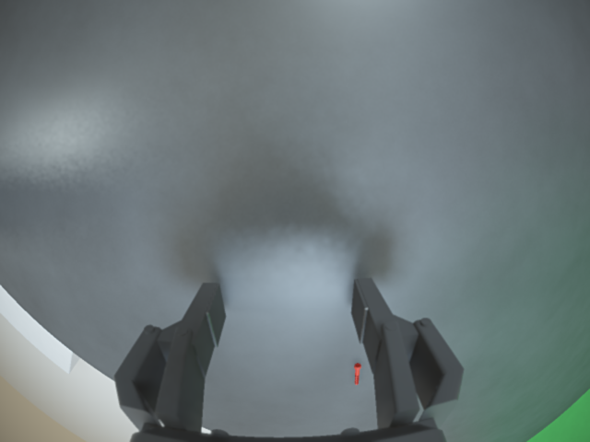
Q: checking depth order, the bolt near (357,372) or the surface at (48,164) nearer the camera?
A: the surface at (48,164)
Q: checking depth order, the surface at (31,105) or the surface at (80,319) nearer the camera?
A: the surface at (31,105)
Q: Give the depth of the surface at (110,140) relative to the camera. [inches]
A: 4.4 inches
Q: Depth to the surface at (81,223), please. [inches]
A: 5.1 inches
